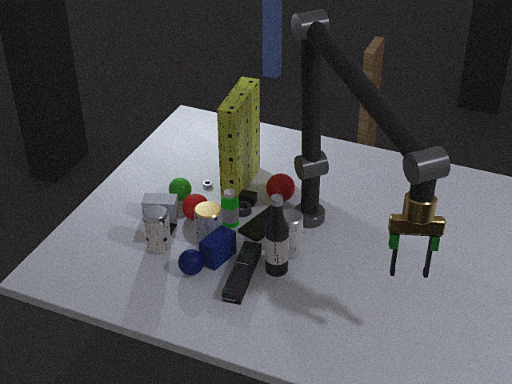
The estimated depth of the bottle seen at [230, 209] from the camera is 217cm.
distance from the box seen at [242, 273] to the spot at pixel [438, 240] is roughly 54cm
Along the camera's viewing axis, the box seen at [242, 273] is 201cm out.
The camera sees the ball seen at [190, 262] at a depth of 201cm.
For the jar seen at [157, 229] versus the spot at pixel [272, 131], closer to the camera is the jar seen at [157, 229].
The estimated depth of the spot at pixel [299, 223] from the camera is 204cm.
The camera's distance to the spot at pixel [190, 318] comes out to 193cm.
